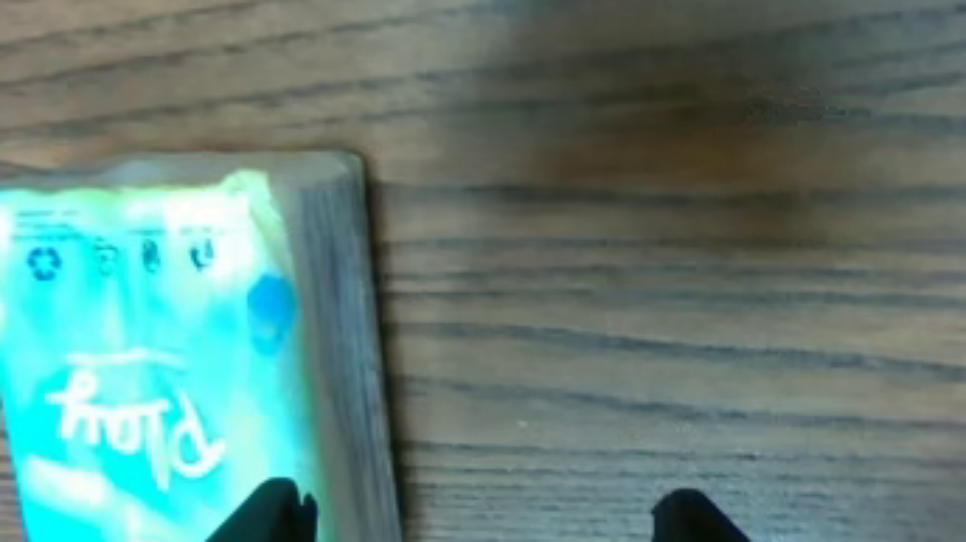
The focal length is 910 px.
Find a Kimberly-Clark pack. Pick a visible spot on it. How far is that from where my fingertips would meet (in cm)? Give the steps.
Where the fingertips would meet: at (507, 532), depth: about 9.5 cm
Kimberly-Clark pack: at (175, 273), depth: about 11.4 cm
Ahead = object depth - fingertip depth = 11.4 - 9.5 = 1.9 cm
Right of the fingertips: about -4.1 cm
Down from the fingertips: about -2.5 cm
Distance = sqrt(ahead^2 + right^2 + down^2) = sqrt(1.9^2 + (-4.1)^2 + (-2.5)^2) = 5.2 cm
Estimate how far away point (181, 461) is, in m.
0.118
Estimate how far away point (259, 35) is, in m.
0.138
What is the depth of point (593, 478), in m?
0.140
